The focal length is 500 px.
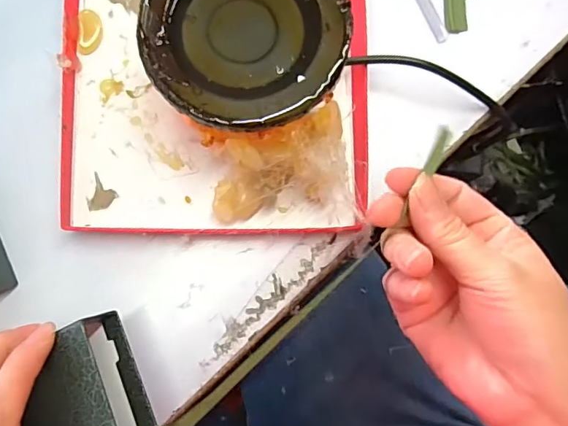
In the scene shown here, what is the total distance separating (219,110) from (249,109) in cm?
1.6

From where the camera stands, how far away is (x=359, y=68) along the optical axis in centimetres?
34.7

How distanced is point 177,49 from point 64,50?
0.09 metres

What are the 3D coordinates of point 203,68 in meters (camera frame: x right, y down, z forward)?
(-0.047, -0.082, 0.268)

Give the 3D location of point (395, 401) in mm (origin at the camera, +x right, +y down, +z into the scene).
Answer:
(86, 154, 442)

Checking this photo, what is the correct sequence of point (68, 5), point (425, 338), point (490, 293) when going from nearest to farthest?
point (490, 293), point (425, 338), point (68, 5)

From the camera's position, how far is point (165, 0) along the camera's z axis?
26.4cm

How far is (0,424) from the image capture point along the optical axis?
206 millimetres

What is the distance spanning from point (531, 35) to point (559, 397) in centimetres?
24.9

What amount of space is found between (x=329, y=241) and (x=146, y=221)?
12.2cm

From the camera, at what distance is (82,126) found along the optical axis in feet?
1.04

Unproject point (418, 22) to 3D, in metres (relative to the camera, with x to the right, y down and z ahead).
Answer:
(0.093, -0.138, 0.369)

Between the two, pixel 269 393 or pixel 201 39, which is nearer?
pixel 201 39

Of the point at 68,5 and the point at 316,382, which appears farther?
the point at 316,382

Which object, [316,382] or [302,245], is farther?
[316,382]

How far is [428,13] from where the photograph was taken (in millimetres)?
370

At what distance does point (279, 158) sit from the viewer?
0.29 meters

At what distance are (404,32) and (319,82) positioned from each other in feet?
0.43

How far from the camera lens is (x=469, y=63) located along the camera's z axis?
14.45 inches

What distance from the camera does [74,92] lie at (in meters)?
0.32

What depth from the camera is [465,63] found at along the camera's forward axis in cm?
36.6

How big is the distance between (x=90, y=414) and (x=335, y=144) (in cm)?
19.7

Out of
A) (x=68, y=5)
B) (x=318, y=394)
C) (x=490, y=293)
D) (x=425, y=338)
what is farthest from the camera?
(x=318, y=394)
